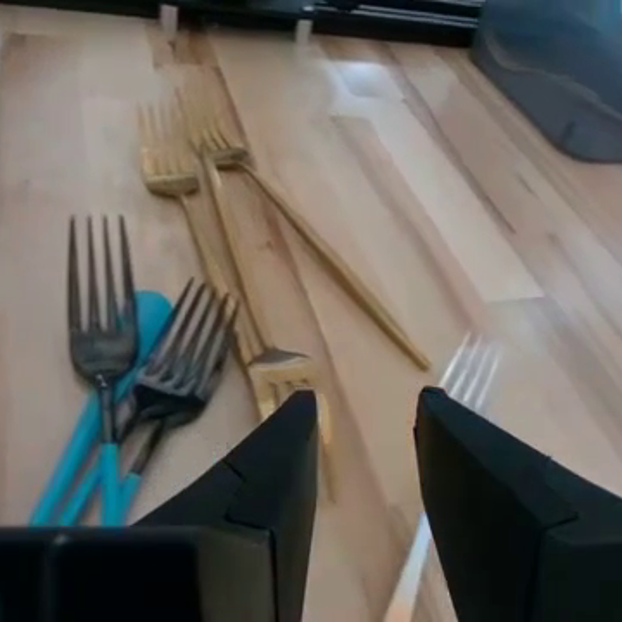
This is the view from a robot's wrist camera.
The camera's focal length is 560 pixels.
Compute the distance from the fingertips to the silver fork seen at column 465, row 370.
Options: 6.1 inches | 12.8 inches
6.1 inches
